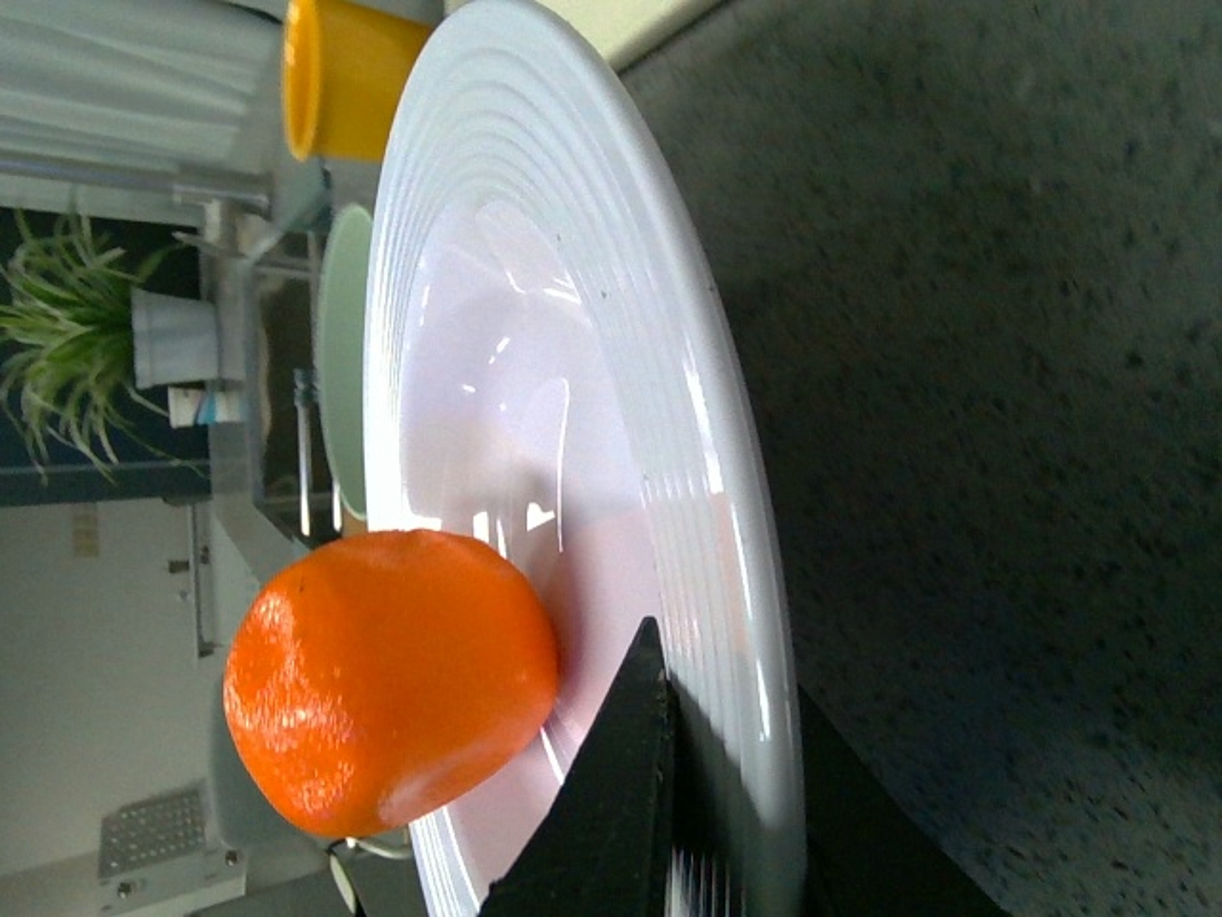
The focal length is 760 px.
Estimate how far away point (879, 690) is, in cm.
17.5
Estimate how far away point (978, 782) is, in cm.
15.5
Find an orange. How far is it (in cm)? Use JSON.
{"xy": [392, 663], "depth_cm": 14.6}
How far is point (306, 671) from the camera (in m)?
0.141
